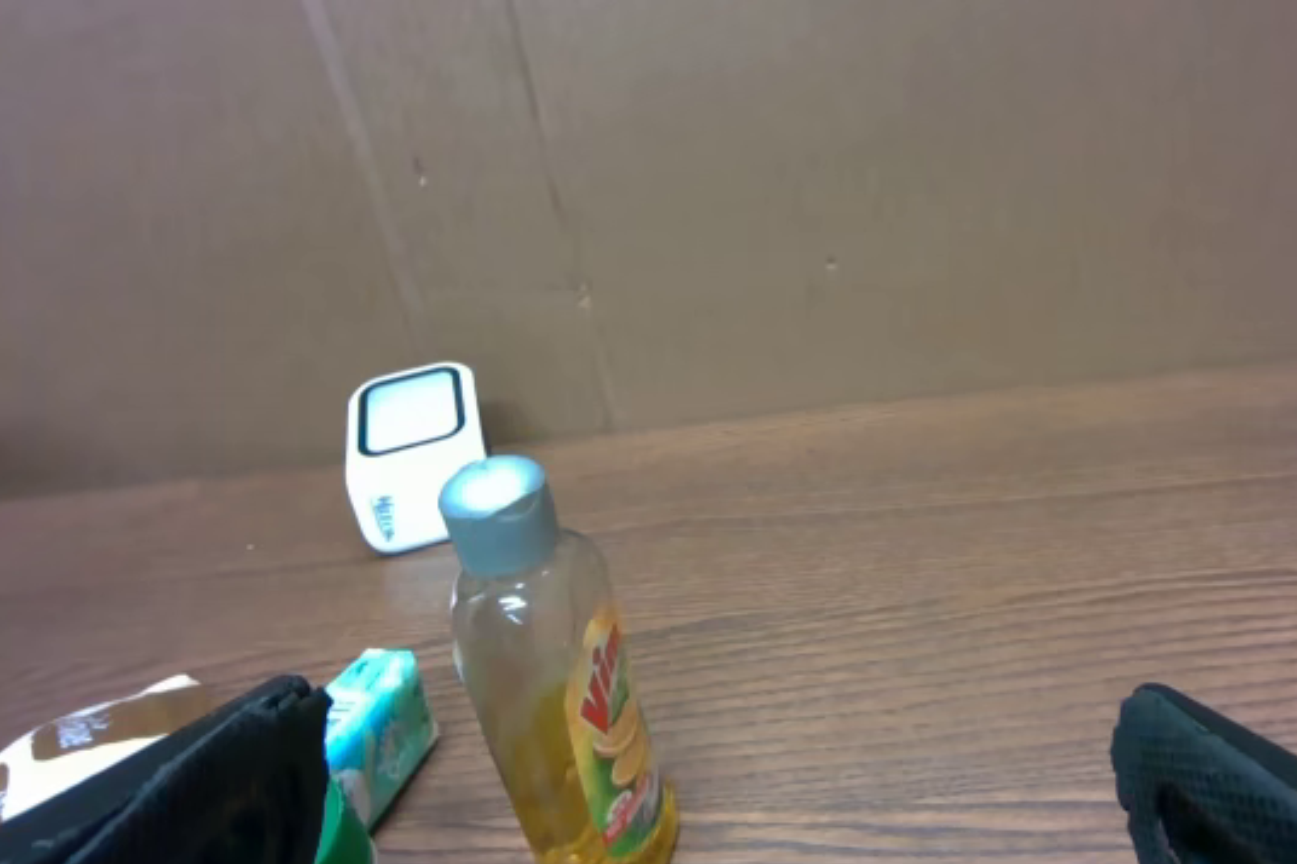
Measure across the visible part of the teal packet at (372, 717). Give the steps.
True size ≈ 5.8 cm
Opposite edges: (354, 662), (398, 793)
Apparent size = √((398 − 354)² + (793 − 662)²) = 138 px
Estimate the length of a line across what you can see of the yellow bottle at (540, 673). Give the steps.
True size ≈ 4.8 cm
Opposite edges: (470, 695), (623, 649)
Apparent size = √((623 − 470)² + (695 − 649)²) = 160 px
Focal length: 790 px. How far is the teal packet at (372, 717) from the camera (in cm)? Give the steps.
Distance from the camera = focal length × true size / apparent size = 790 × 5.8 / 138 = 33.2 cm
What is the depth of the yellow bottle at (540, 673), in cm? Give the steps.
Distance from the camera = focal length × true size / apparent size = 790 × 4.8 / 160 = 23.7 cm
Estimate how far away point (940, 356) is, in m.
0.619
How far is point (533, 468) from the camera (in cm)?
22.6
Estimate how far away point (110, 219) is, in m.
0.621
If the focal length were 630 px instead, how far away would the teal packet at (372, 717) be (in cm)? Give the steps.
Distance from the camera = focal length × true size / apparent size = 630 × 5.8 / 138 = 26.5 cm
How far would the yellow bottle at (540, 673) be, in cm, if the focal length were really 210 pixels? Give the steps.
Distance from the camera = focal length × true size / apparent size = 210 × 4.8 / 160 = 6.3 cm
